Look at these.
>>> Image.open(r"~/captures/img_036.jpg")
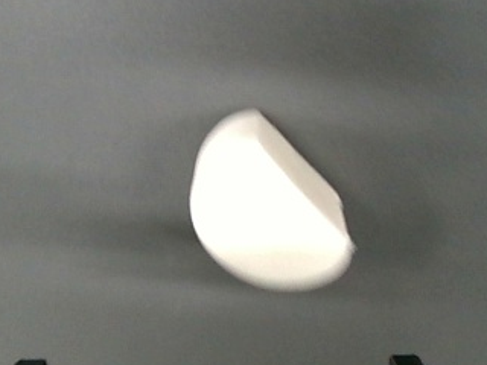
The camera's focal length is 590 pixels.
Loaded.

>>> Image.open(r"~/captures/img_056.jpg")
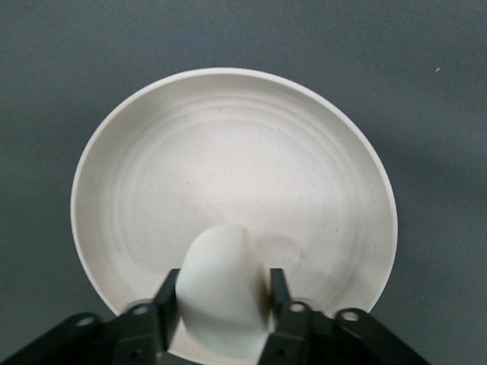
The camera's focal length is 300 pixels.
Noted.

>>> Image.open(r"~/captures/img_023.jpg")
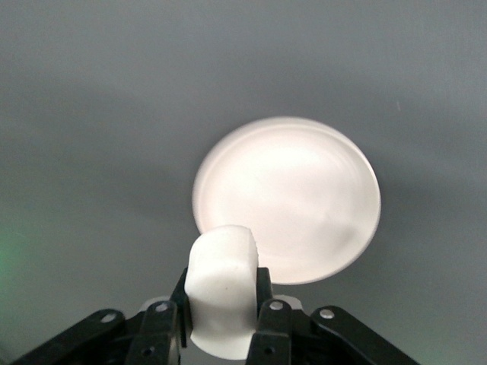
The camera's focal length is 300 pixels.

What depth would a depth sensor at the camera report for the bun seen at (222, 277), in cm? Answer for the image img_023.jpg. 13.2 centimeters
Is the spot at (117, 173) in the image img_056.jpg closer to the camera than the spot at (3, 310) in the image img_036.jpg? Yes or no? yes
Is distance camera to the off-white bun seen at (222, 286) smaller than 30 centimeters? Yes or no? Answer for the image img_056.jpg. yes
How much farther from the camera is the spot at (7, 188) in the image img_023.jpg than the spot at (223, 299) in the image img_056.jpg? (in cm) 23.7 centimeters
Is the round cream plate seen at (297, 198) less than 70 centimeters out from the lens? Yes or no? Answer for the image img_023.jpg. yes
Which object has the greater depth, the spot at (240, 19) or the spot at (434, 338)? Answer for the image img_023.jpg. the spot at (434, 338)
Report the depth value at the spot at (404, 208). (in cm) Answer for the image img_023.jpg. 33.6 centimeters
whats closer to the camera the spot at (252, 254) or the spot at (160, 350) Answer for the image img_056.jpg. the spot at (160, 350)
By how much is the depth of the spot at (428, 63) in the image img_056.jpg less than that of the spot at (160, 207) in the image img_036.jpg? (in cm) 7.7 centimeters
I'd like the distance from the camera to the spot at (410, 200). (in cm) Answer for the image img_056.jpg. 18.7 centimeters
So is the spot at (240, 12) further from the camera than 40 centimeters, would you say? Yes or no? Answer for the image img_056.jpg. no
